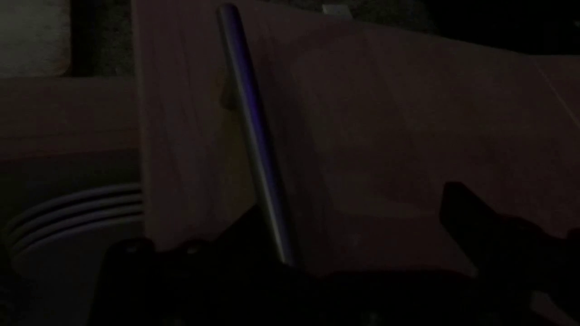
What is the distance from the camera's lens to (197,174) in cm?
15.9

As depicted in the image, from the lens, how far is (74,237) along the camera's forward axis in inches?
9.29

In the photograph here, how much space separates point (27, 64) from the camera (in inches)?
19.57

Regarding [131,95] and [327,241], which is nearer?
[327,241]

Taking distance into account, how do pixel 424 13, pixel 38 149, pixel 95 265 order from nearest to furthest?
1. pixel 38 149
2. pixel 95 265
3. pixel 424 13

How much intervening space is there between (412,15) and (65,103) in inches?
34.54

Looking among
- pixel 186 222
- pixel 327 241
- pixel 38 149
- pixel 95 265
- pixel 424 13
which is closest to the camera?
pixel 186 222

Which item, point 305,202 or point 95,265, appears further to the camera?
point 95,265

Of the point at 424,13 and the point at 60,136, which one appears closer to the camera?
the point at 60,136

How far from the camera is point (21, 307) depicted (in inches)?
12.10

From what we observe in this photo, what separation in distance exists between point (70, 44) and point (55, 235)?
1.468ft

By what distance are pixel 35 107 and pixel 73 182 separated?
0.056 metres

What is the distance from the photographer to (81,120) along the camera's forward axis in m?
0.232

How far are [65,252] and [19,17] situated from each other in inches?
19.02

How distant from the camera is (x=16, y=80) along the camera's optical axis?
23.3cm

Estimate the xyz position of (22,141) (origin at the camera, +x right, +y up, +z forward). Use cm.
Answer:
(-17.6, 1.4, 21.7)

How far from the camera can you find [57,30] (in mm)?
540

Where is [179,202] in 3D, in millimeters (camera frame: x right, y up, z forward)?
(-50, -18, 150)

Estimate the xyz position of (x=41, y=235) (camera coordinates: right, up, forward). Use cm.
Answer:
(-17.8, -5.1, 23.7)

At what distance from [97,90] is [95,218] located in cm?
9.3

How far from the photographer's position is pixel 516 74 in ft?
1.091

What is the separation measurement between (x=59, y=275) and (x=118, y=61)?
0.430 meters

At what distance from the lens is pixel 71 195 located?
23.4 centimetres
